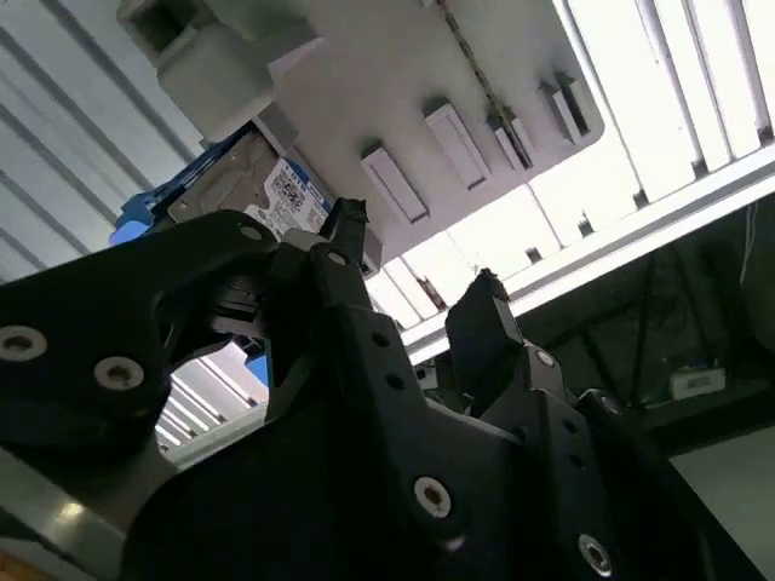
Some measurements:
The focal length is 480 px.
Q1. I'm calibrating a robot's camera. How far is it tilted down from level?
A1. 57 degrees.

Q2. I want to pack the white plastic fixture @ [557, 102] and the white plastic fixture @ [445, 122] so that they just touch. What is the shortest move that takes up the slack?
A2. 4.6 centimeters.

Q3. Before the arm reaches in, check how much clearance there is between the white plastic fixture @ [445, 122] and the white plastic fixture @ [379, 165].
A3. 2.9 centimeters.

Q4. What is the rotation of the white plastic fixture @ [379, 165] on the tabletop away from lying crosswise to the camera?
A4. 56 degrees.

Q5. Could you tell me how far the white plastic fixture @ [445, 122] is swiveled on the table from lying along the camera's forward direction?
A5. 39 degrees.

